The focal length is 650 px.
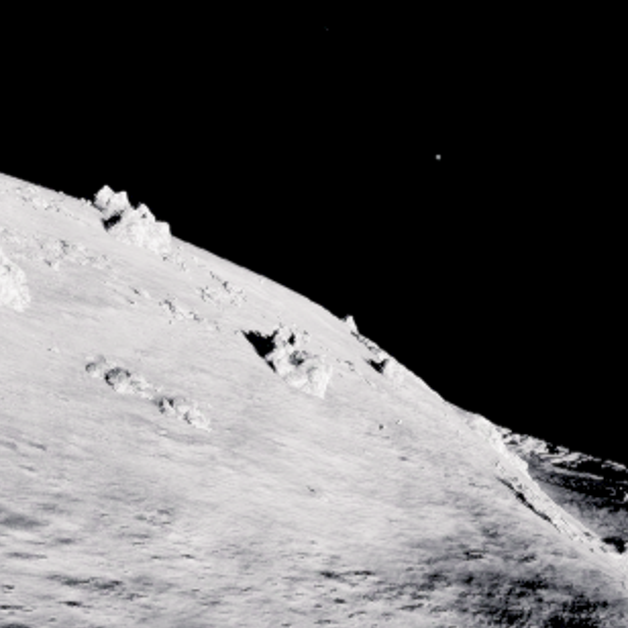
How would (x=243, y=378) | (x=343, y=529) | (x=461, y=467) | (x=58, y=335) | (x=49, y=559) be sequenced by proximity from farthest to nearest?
(x=461, y=467), (x=243, y=378), (x=58, y=335), (x=343, y=529), (x=49, y=559)

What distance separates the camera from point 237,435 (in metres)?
34.4

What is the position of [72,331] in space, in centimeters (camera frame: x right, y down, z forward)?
(-1335, 86, 3600)

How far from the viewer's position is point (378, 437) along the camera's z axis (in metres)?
48.8

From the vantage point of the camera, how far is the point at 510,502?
47305 millimetres

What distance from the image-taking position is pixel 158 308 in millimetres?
48154

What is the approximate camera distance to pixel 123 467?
2469cm

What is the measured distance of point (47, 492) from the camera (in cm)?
2051

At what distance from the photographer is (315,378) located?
49.8m

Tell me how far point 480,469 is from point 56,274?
1426 inches

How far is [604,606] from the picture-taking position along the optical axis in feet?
99.6

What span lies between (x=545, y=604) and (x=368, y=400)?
31.6 meters

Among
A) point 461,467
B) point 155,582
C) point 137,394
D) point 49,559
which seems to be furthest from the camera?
point 461,467

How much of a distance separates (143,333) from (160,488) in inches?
734

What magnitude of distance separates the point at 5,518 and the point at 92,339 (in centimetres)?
1929

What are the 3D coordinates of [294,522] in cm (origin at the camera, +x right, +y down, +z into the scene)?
(-83, 848, 2790)

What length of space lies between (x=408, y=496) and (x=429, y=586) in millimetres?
11795

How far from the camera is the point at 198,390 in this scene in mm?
37784

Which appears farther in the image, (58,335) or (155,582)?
(58,335)

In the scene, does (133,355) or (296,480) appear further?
(133,355)

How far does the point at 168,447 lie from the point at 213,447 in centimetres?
311

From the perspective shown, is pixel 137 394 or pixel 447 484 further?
pixel 447 484

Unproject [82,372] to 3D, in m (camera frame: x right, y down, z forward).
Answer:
(-11.18, 2.71, 31.69)
